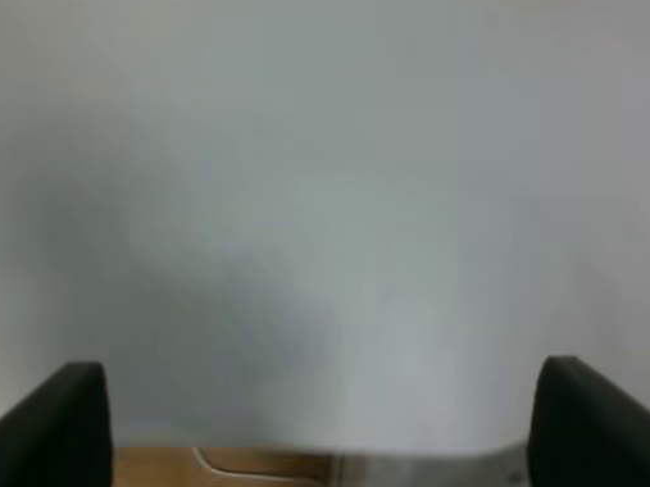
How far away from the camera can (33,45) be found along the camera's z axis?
10.22 inches

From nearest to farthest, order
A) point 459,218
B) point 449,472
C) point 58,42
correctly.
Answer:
point 58,42 → point 459,218 → point 449,472

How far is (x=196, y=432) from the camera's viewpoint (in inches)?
13.58

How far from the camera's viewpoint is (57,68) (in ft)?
0.87

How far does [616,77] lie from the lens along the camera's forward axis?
27.8cm

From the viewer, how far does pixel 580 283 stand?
1.046 feet

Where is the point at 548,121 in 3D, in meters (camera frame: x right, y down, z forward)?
(0.080, -0.044, 0.285)

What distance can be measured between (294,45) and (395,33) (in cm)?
3.5

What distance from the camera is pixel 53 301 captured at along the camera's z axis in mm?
309

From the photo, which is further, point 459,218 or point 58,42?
point 459,218

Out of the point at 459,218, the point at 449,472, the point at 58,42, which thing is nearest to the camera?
the point at 58,42

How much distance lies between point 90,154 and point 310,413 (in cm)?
14.7

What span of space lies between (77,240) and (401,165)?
0.415 feet

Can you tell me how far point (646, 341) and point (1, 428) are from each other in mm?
296

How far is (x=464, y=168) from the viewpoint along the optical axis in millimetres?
292

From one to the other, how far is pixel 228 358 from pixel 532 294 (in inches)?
5.00

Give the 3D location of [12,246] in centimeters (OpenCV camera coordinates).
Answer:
(-12.0, 0.1, 29.6)

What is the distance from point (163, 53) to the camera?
0.865ft

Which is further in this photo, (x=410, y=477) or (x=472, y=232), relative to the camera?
(x=410, y=477)

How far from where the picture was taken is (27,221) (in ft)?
0.95

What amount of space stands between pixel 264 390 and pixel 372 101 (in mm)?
135

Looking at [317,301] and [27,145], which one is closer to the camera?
[27,145]

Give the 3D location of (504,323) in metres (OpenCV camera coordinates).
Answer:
(0.074, 0.033, 0.326)
